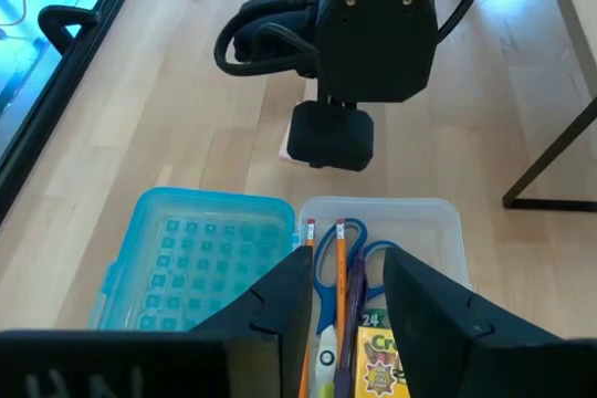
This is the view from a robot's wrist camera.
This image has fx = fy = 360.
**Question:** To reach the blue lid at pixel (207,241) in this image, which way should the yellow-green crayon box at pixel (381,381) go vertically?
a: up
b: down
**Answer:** a

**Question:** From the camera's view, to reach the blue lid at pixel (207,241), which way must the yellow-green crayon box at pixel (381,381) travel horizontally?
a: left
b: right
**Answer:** a

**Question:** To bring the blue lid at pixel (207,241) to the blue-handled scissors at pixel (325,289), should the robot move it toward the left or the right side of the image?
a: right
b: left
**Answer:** a

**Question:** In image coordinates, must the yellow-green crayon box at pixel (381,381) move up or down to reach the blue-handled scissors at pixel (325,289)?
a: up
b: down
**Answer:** a

